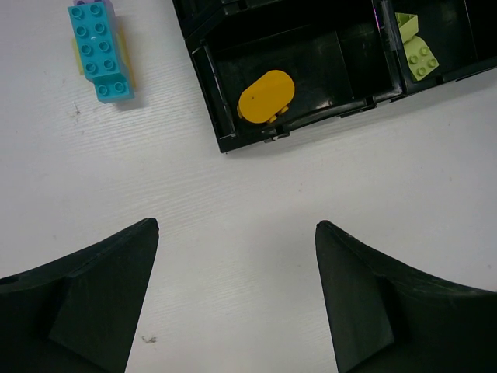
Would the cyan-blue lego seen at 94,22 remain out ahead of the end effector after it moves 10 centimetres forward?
yes
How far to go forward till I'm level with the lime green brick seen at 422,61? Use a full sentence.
Along the gripper's pointing direction, the lime green brick seen at 422,61 lies ahead of the fingertips by 24.5 centimetres.
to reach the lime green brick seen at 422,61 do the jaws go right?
yes
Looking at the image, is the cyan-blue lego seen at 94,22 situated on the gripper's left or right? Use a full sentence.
The cyan-blue lego seen at 94,22 is positioned to the gripper's left.
